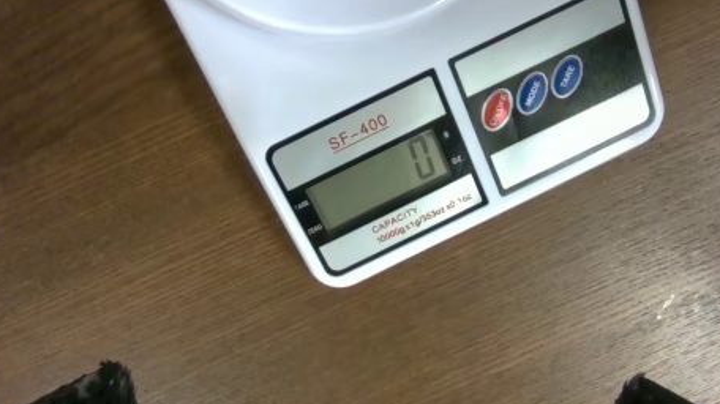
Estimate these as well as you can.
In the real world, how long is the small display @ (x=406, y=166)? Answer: 5.1 centimeters
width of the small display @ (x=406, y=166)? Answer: 1.8 centimeters
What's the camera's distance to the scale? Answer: 18.1 centimeters
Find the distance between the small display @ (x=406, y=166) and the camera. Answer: 19.0 centimeters
